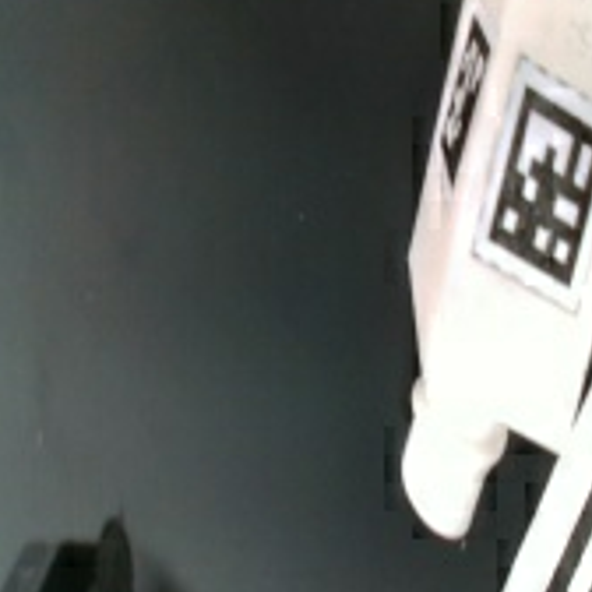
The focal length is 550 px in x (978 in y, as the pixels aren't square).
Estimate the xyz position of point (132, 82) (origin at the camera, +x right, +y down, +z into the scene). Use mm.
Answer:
(-43, -32, 150)

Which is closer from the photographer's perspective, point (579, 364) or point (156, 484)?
point (579, 364)

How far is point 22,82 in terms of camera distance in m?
0.151

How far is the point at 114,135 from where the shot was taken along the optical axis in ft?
0.499

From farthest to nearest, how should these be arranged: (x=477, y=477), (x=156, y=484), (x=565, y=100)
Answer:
(x=156, y=484)
(x=477, y=477)
(x=565, y=100)

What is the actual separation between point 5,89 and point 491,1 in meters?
0.123

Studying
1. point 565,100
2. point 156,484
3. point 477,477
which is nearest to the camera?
point 565,100

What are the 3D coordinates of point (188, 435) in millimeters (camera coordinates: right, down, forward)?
(-31, 23, 164)

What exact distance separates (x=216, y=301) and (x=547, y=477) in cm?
10.3

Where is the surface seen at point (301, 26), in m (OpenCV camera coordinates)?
(0.001, -0.040, 0.147)

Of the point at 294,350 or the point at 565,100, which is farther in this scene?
the point at 294,350

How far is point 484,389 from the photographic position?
0.412 feet

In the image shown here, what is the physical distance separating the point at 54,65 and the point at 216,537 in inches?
3.39

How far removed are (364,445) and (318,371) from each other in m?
0.019

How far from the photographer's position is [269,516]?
0.550 feet

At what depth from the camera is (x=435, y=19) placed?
146 millimetres

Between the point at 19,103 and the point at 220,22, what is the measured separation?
54mm

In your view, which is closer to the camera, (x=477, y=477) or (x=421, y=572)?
(x=477, y=477)

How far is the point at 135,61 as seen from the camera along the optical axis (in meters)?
0.149

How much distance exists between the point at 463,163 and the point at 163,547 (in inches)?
4.23

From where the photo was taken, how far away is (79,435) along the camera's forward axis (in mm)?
164

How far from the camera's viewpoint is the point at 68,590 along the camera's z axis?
7.5 centimetres

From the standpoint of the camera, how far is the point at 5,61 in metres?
0.150
